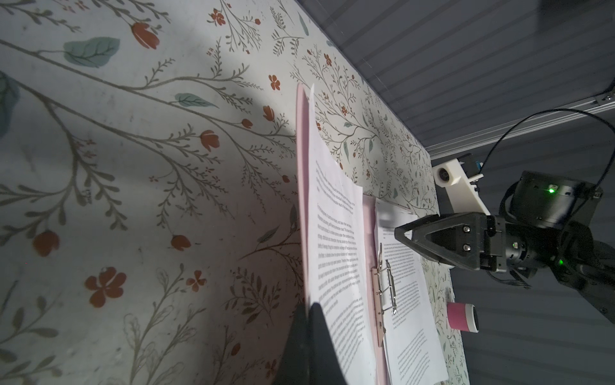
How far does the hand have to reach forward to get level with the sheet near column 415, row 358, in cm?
12.9 centimetres

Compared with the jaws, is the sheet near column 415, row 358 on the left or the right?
Right

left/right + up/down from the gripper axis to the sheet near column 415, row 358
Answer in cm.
Right 17.0 centimetres and down 28.0 centimetres

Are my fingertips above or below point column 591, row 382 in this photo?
Above

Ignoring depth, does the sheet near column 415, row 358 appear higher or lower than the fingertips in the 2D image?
Lower

